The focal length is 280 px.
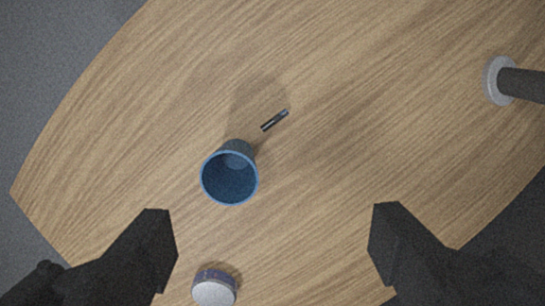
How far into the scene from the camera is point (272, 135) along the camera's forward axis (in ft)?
1.316

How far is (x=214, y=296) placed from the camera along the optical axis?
45.2cm

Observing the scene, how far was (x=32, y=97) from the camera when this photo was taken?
4.059 feet

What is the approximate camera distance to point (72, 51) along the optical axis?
1175 millimetres

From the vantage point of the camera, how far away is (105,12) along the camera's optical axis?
1127 millimetres

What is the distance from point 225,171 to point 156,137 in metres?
0.118

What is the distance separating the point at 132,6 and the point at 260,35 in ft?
3.803

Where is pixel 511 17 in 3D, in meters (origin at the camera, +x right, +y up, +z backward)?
(0.435, 0.246, -0.339)

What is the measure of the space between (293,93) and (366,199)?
0.208 m

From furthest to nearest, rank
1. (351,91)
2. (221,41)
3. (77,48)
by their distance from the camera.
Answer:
(77,48) → (351,91) → (221,41)

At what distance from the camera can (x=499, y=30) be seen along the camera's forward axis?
349 millimetres

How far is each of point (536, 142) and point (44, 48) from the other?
2083 mm

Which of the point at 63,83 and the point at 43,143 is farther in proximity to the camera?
the point at 63,83

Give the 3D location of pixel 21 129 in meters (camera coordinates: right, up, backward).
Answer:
(-1.607, 0.137, -1.293)

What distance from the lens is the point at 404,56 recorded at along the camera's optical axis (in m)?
0.367

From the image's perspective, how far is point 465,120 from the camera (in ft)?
1.307

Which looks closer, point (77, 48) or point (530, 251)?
point (530, 251)
